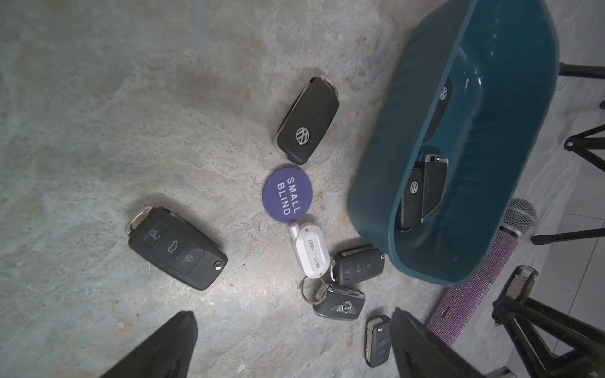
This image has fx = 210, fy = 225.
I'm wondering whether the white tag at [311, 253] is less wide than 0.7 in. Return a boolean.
False
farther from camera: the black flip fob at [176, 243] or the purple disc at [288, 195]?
Farther: the purple disc
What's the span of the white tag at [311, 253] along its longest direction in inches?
Estimated 2.2 in.
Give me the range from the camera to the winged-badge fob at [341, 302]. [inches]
I'd estimate 8.6 in.
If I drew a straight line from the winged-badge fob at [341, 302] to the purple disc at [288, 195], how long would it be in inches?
roughly 4.7 in
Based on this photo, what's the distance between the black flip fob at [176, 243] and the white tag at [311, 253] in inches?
Around 4.3 in, point to point.
